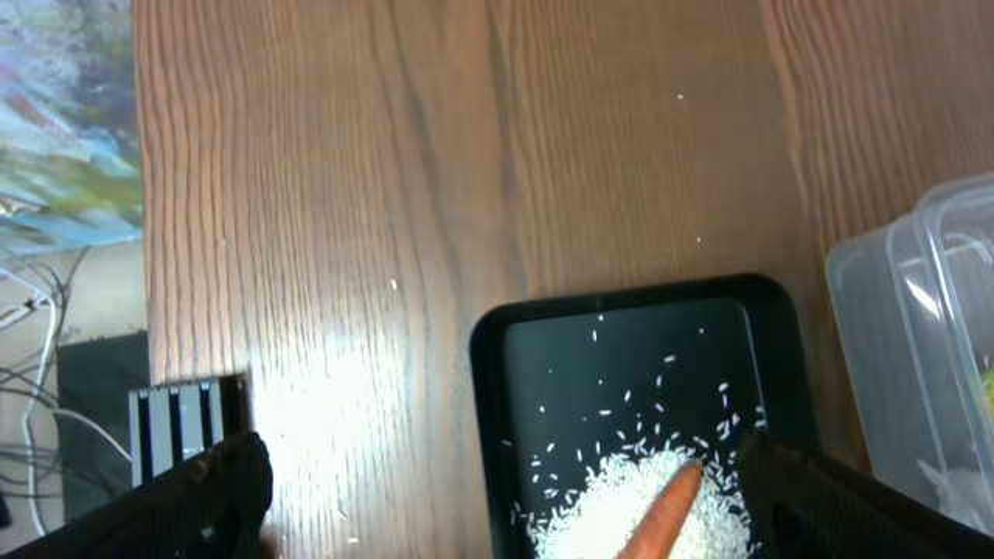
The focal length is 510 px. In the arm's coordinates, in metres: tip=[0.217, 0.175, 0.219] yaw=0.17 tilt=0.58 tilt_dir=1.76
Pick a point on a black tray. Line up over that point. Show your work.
Black tray: pixel (513, 387)
Spot straight below the gripper: (502, 379)
Gap right in the image ~ 0.007 m
Gap up in the image ~ -0.004 m
Image right, in the arm's axes = (cos(yaw), sin(yaw)) = (cos(0.17), sin(0.17)) = (0.986, 0.169)
Image up, in the arm's axes = (-sin(yaw), cos(yaw)) = (-0.169, 0.986)
Move = gap right * image right + gap up * image up = 0.007 * (0.986, 0.169) + (-0.004) * (-0.169, 0.986) = (0.008, -0.003) m
Target = tip + move = (0.217, 0.175) + (0.008, -0.003) = (0.225, 0.172) m
Distance to move = sqrt(0.008**2 + (-0.003)**2) = 0.009 m
Already lined up (within 0.02 m)? 0.009 < 0.02, so yes
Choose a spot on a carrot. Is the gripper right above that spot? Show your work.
Carrot: pixel (670, 505)
Spot straight below the gripper: (502, 379)
Gap right in the image ~ 0.100 m
Gap up in the image ~ -0.070 m
Image right, in the arm's axes = (cos(yaw), sin(yaw)) = (cos(0.17), sin(0.17)) = (0.986, 0.169)
Image up, in the arm's axes = (-sin(yaw), cos(yaw)) = (-0.169, 0.986)
Move = gap right * image right + gap up * image up = 0.100 * (0.986, 0.169) + (-0.070) * (-0.169, 0.986) = (0.110, -0.052) m
Target = tip + move = (0.217, 0.175) + (0.110, -0.052) = (0.327, 0.123) m
Distance to move = sqrt(0.110**2 + (-0.052)**2) = 0.122 m
Lined up (within 0.02 m)? 0.122 >= 0.02, so no
